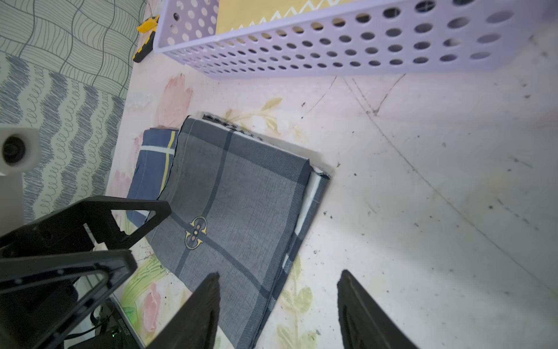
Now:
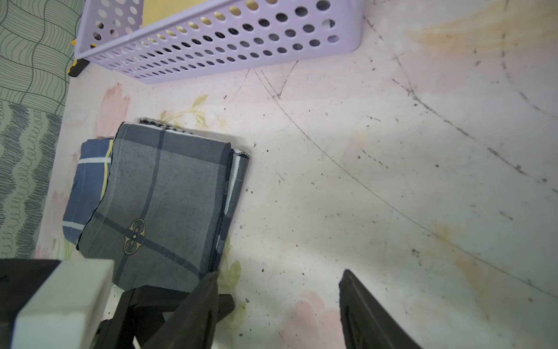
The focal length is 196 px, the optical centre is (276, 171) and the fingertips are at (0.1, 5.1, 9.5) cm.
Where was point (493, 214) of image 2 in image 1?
out of view
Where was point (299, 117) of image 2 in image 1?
[403, 142]
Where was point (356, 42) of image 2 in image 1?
[495, 62]
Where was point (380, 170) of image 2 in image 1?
[525, 230]
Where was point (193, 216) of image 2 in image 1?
[257, 227]
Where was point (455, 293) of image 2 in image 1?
out of view
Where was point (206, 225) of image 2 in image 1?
[274, 241]
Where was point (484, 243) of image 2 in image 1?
out of view
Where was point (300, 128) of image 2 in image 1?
[403, 156]
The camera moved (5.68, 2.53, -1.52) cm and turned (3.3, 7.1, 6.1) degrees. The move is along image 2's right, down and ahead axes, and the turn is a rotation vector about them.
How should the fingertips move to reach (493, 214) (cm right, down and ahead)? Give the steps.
Match in image 1: out of view, so can't triangulate
Depth ~ 11.5 cm
Right of the camera = (x - centre x) * depth / focal length = (493 - 276) * 11.5 / 196 = 12.7 cm
Down from the camera = (y - centre y) * depth / focal length = (214 - 171) * 11.5 / 196 = 2.5 cm
Offset = (right, down, depth) - fingertips = (12.7, 2.5, 11.5) - (0.1, 5.1, 9.5) = (12.6, -2.6, 2.0) cm
Would the fingertips close on that exact spot? no
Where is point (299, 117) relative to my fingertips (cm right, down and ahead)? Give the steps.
Match in image 1: (403, 142)
Lens distortion: small
With the camera's turn undone = (403, 142) rotated by (-3.3, -7.1, -6.1) degrees = (367, 144)
Parallax in x = 367 - 299 = 68 px
Pixels from centre = 367 - 276 = 91 px
Depth = (focal length * move right - pixels from centre * move ahead) / parallax = (196 * 5.68 - 91 * (-1.52)) / 68 = (1113.28 - (-138.32)) / 68 = 1251.6 / 68 = 18.4 cm
Right of the camera ~ 2.2 cm
Down from the camera ~ -4.7 cm
Offset = (right, down, depth) - fingertips = (2.2, -4.7, 18.4) - (0.1, 5.1, 9.5) = (2.1, -9.8, 8.9) cm
Would the fingertips close on that exact spot? no
